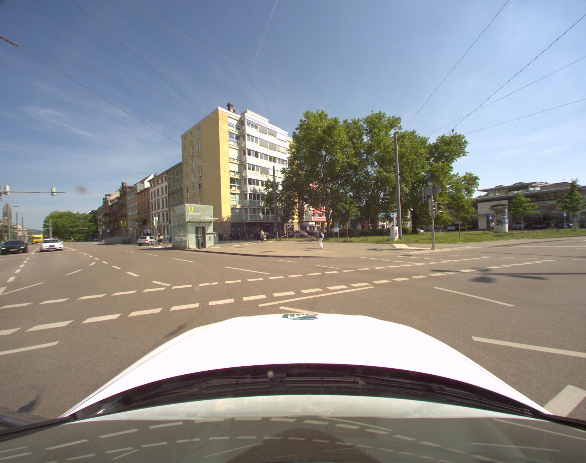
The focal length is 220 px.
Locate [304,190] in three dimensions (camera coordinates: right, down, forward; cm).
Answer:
(124, -641, 3581)

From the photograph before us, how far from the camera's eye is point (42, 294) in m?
5.85

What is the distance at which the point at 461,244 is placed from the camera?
1690 centimetres

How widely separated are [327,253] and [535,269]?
8.77 m

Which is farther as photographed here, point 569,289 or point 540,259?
point 540,259

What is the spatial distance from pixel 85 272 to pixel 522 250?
22.2 m

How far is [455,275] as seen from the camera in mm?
6456

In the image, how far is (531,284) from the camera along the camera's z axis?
5.18 meters

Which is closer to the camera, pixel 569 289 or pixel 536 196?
pixel 569 289

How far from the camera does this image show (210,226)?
887 inches

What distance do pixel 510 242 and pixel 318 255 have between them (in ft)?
51.7

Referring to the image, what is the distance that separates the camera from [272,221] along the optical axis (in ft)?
146

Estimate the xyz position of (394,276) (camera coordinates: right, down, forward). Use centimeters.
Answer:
(297, 139, 671)

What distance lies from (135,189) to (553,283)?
296 feet

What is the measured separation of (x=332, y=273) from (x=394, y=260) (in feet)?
14.8

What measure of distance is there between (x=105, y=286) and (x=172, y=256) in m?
9.22

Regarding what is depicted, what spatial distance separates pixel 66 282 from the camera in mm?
7327

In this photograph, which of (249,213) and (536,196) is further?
(536,196)

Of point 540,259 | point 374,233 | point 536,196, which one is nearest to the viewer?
point 540,259

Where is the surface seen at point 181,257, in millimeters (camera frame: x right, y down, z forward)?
(-7327, 1725, 13871)

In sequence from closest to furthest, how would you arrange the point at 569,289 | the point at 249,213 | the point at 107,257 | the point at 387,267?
the point at 569,289 → the point at 387,267 → the point at 107,257 → the point at 249,213

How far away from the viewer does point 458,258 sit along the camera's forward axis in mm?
10150

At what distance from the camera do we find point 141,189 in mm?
72715
